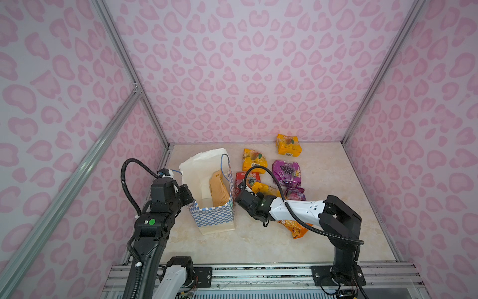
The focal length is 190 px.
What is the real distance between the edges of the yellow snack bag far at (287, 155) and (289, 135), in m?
0.142
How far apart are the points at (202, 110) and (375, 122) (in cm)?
94.5
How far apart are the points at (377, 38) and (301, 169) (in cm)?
69.7
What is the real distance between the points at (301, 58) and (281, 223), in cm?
77.9
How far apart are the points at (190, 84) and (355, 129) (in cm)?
100.4
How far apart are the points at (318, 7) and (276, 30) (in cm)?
17.3
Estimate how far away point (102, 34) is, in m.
0.724
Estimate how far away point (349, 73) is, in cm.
92.4
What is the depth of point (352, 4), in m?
0.726
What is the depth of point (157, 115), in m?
1.089
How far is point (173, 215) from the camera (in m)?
0.519
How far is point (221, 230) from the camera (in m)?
0.866
